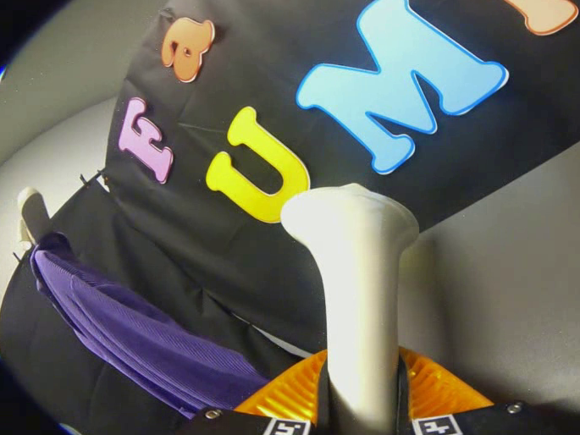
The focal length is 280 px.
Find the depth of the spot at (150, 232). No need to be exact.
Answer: about 1.08 m
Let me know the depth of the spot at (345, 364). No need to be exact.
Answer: about 0.10 m
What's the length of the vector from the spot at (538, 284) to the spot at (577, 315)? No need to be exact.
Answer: about 0.05 m
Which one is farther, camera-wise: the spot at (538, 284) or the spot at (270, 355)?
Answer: the spot at (270, 355)
